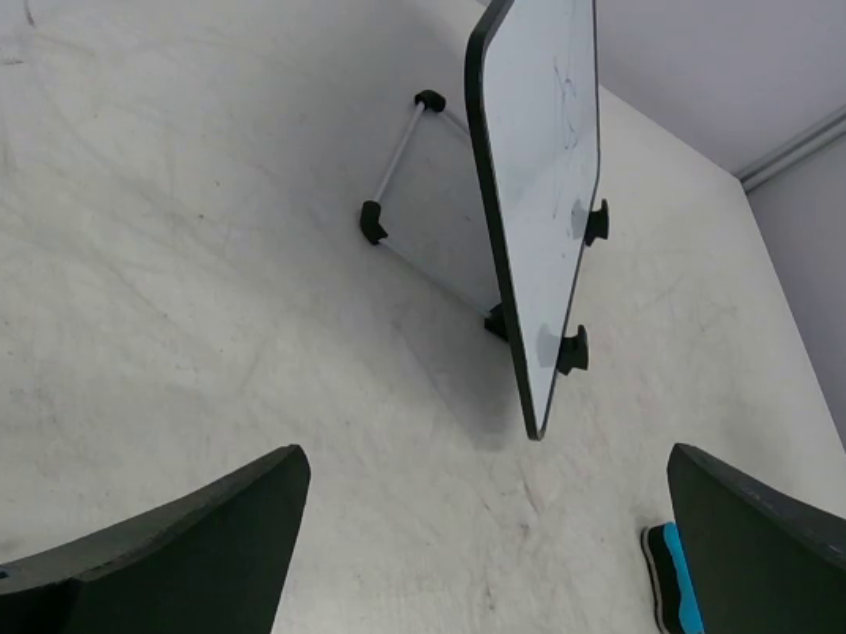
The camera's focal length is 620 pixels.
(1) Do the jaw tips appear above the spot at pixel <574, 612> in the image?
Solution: Yes.
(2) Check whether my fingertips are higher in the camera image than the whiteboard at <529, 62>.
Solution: No.
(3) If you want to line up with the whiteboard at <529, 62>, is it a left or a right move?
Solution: Right.
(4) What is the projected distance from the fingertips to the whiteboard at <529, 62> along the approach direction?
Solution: 0.194 metres.
